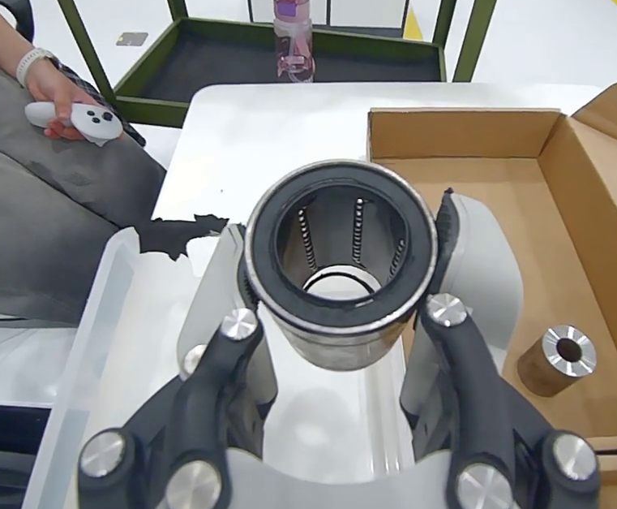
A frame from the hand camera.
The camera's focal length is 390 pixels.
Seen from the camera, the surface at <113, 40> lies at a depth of 185 cm.
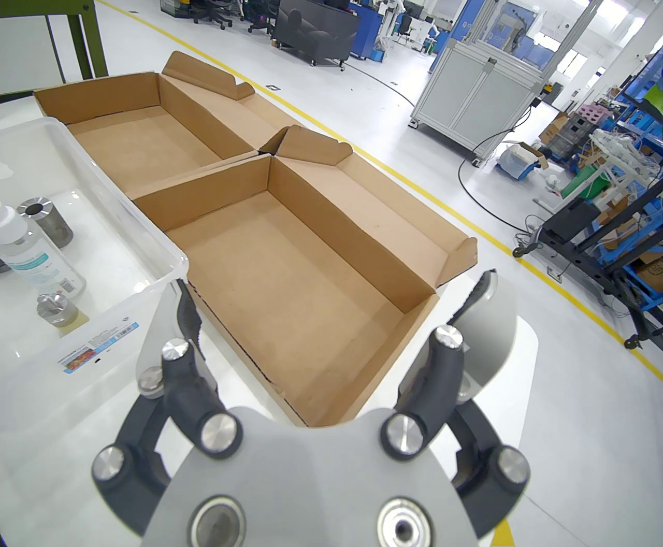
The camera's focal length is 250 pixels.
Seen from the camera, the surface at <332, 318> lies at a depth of 33 cm.
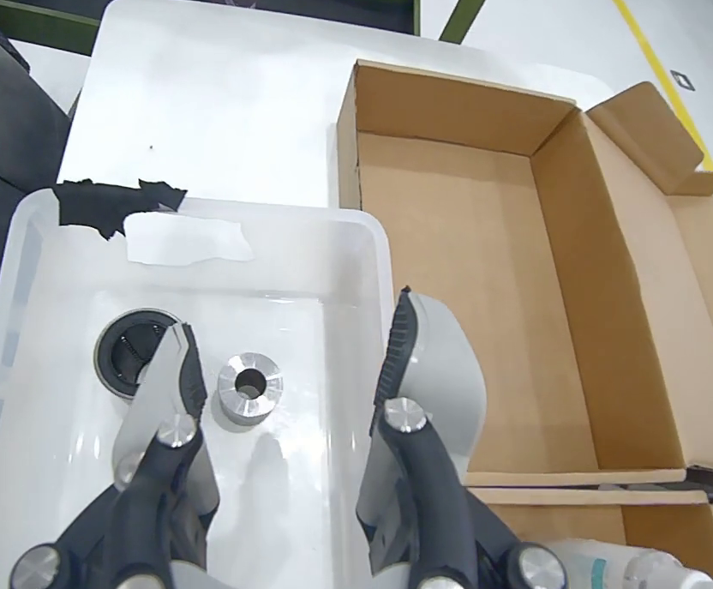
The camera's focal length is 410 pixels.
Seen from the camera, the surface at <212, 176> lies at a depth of 35 cm.
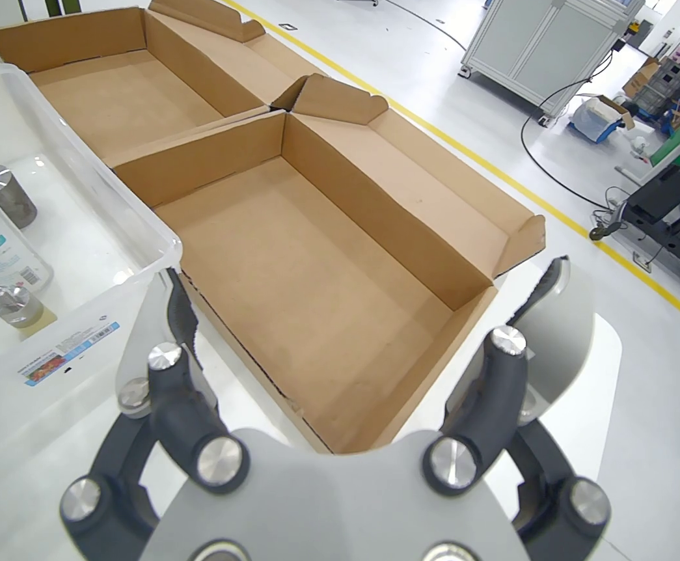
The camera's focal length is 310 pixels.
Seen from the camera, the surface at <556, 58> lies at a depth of 204 cm.
